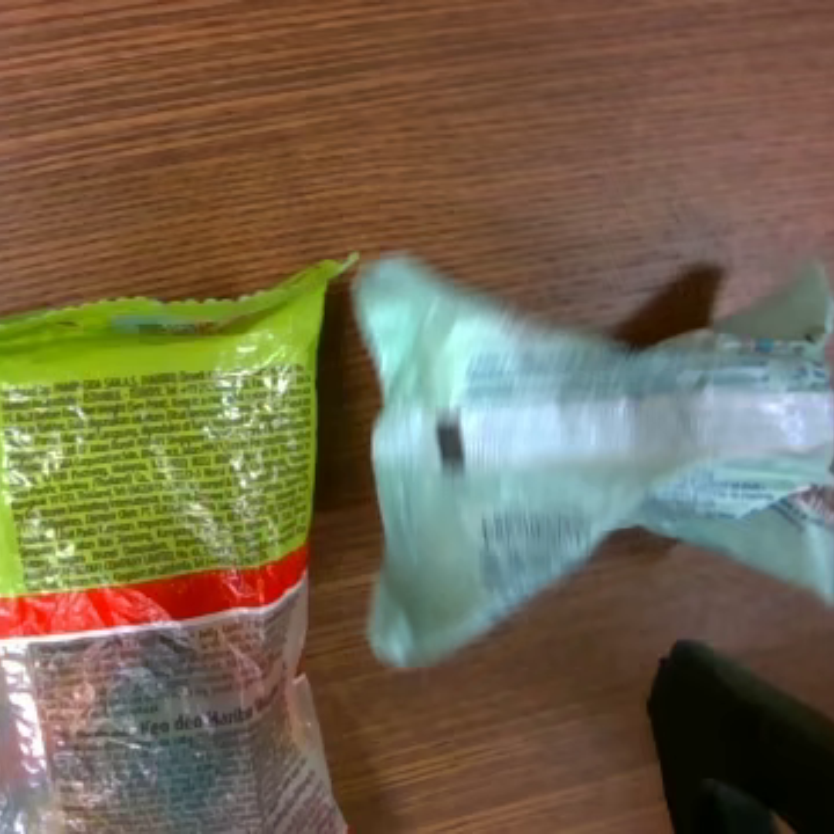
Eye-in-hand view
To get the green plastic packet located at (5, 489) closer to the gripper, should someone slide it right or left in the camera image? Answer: right
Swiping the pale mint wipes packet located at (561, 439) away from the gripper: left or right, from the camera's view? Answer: right
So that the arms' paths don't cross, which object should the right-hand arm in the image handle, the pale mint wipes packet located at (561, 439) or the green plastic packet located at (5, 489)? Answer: the pale mint wipes packet
